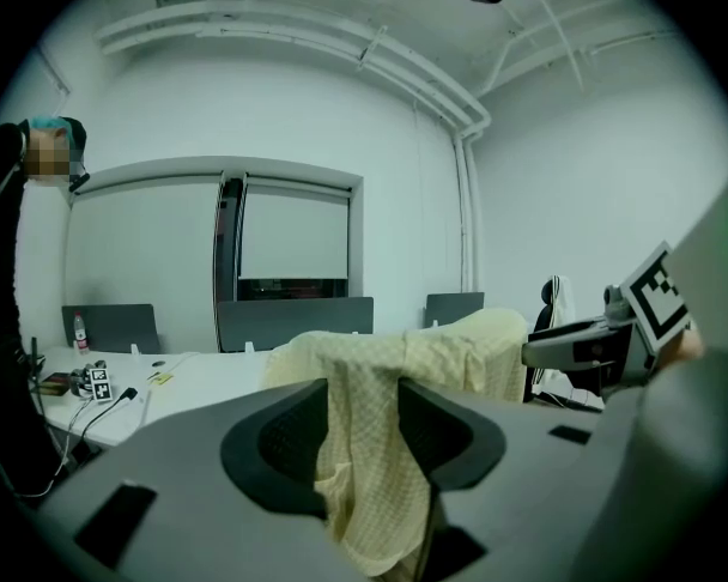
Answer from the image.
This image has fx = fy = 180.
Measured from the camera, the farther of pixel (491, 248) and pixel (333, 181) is pixel (491, 248).
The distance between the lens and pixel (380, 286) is 45.3 in.
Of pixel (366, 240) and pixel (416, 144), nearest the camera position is pixel (366, 240).
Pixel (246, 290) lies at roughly 38.5 in from the camera.
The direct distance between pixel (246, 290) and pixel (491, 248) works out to 81.8 in.
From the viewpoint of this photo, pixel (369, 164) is 42.1 in away.
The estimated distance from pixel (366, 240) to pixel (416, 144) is 40.8 in.
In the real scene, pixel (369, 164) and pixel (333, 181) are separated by 10.5 in, point to point.
